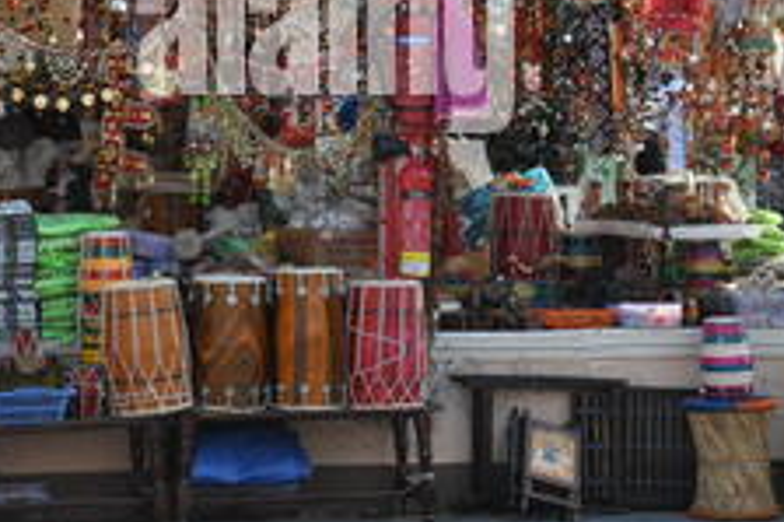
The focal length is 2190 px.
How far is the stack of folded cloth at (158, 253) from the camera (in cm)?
960.2
